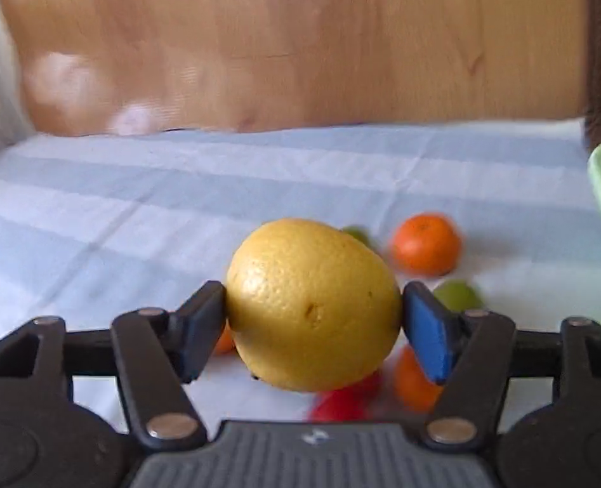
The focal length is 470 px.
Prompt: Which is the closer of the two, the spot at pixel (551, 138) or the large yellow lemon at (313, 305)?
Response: the large yellow lemon at (313, 305)

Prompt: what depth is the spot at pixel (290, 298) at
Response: approx. 0.119m

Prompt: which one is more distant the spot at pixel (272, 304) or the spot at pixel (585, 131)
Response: the spot at pixel (585, 131)

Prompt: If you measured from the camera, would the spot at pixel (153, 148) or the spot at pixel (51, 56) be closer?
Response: the spot at pixel (153, 148)

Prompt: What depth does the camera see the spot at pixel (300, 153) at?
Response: approx. 0.424m

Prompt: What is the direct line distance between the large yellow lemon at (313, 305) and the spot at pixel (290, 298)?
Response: approx. 0.006m

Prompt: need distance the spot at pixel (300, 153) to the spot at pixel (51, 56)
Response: approx. 0.449m

